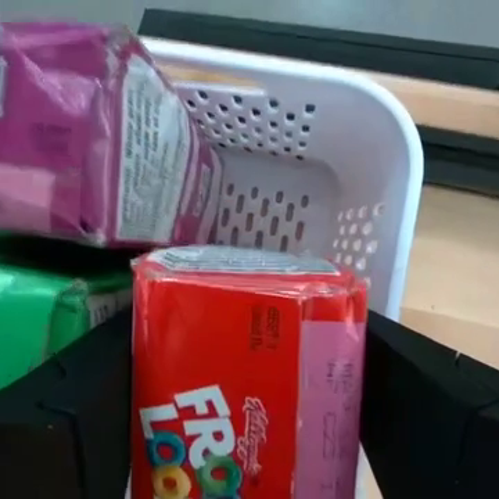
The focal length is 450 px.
| TCP centering move for the white basket at column 348, row 153 | 40 millimetres to the right and 31 millimetres up |
| distance, fingertips to the glossy red cereal box at column 246, row 368 | 36 millimetres |
| the white basket at column 348, row 153 along-axis offset from the jaw tips | 69 millimetres |
